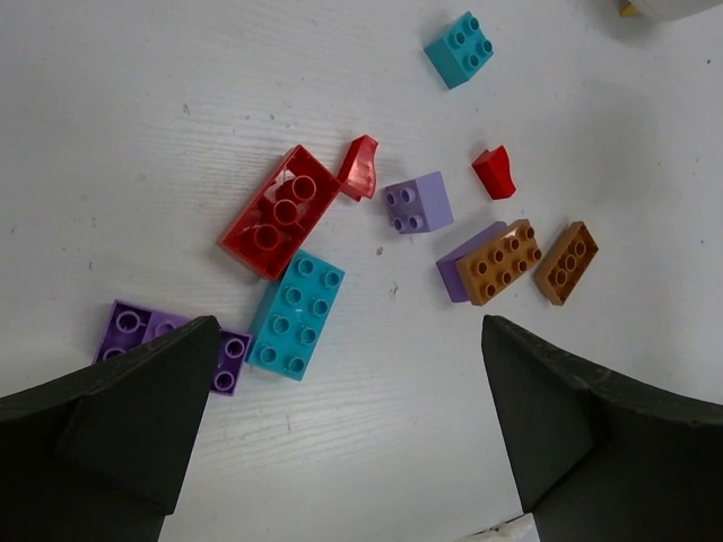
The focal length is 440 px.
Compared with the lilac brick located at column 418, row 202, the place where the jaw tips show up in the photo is lower.
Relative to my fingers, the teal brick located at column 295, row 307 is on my left.
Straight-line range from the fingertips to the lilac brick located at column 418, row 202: 12.5 centimetres.
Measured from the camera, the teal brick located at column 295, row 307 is 23.0 centimetres away.
